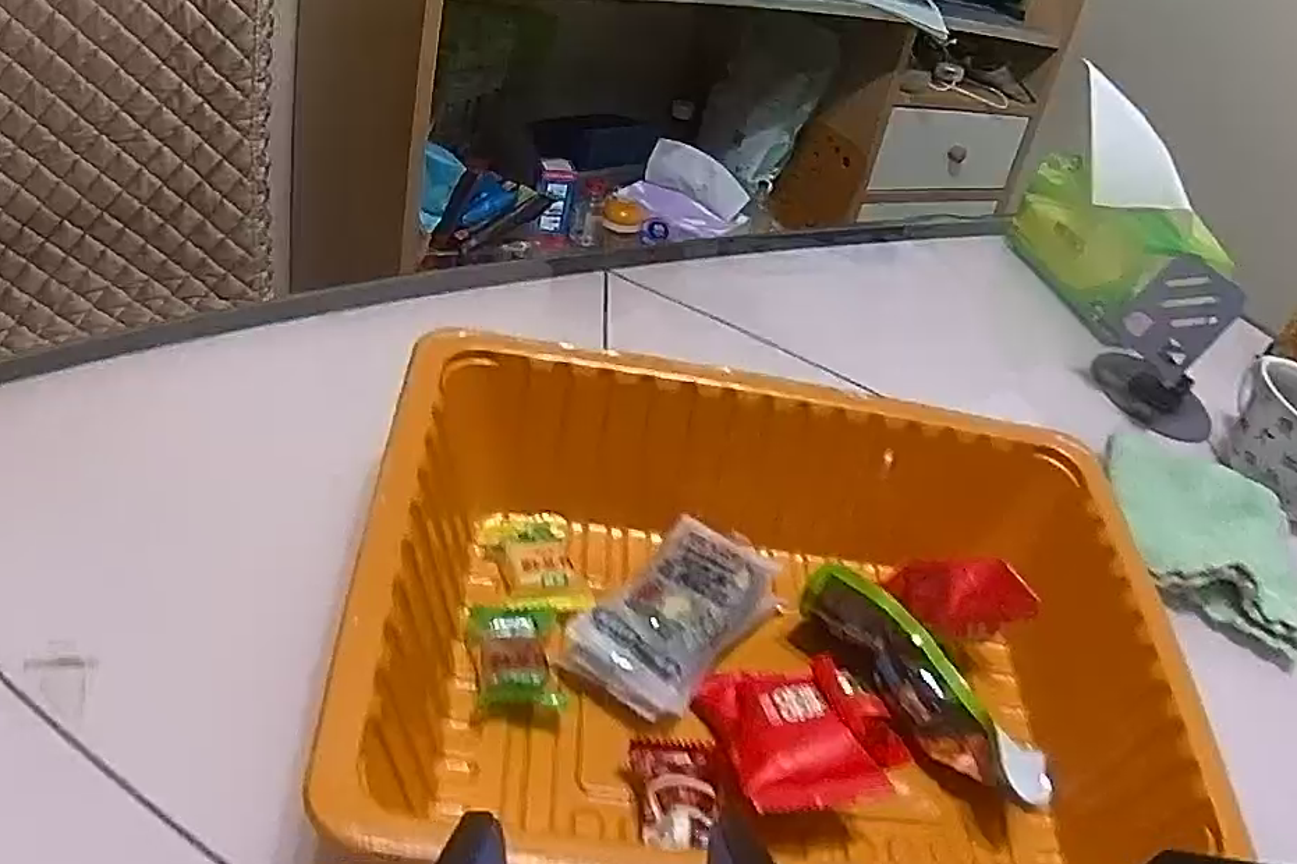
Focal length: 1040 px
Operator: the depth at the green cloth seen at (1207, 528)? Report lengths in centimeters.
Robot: The camera is 45.8 centimeters from the green cloth seen at (1207, 528).
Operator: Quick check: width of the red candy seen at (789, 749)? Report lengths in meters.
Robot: Somewhere near 0.038 meters.
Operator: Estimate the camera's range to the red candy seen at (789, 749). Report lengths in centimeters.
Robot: 31.6 centimeters or so.
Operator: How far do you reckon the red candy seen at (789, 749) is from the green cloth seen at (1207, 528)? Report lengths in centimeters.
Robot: My estimate is 29.1 centimeters.
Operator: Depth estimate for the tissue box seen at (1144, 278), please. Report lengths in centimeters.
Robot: Somewhere near 58.3 centimeters.
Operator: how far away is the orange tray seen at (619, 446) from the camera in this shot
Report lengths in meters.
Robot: That's 0.392 meters.
